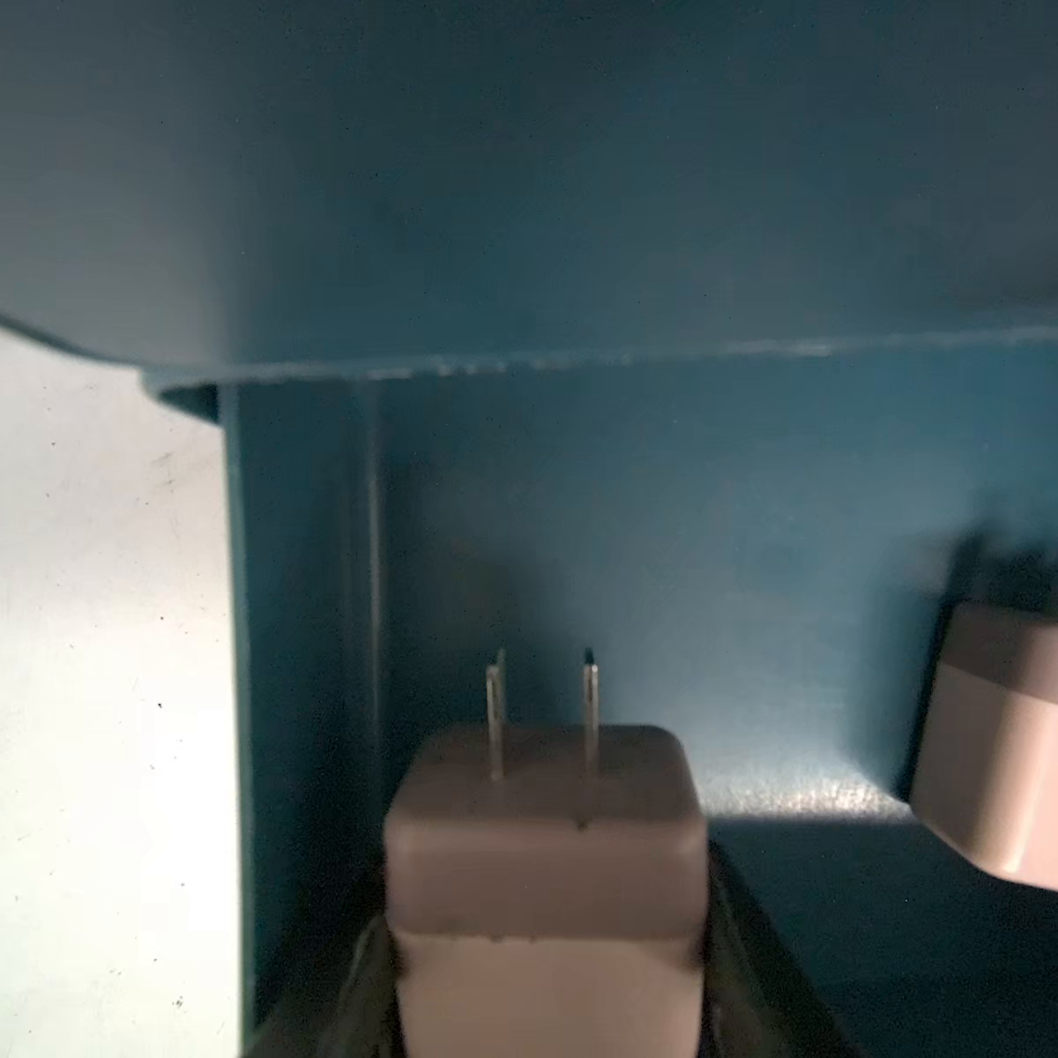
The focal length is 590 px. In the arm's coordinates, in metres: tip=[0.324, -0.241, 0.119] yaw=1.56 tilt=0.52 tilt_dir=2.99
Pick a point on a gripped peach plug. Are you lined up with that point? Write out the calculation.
Gripped peach plug: at (547, 823)
Going straight down, the gripper lands at: (533, 865)
Error right in the picture: about 0.001 m
Error up in the picture: about 0.015 m
Picture right, in the arm's axes = (cos(yaw), sin(yaw)) = (cos(1.56), sin(1.56)) = (0.011, 1.000)
Picture up, in the arm's axes = (-sin(yaw), cos(yaw)) = (-1.000, 0.011)
Move = error right * picture right + error up * picture up = 0.001 * (0.011, 1.000) + 0.015 * (-1.000, 0.011) = (-0.015, 0.001) m
Goal = tip + move = (0.324, -0.241) + (-0.015, 0.001) = (0.309, -0.240) m
Length of the move = sqrt((-0.015)^2 + 0.001^2) = 0.015 m
Lined up (within 0.02 m)? 0.015 < 0.02, so yes
